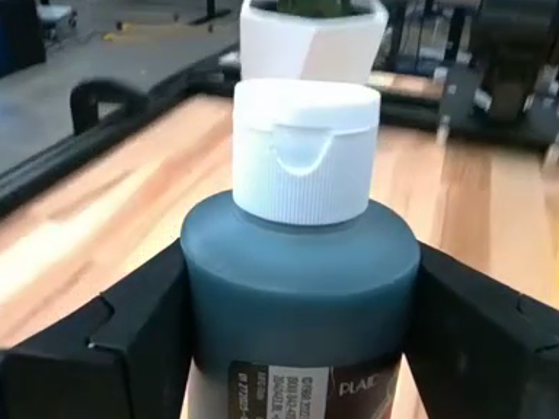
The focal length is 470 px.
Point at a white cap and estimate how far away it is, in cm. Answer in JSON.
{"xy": [306, 121], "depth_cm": 7.8}
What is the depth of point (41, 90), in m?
3.155
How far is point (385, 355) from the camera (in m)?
0.085
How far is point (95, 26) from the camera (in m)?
4.660
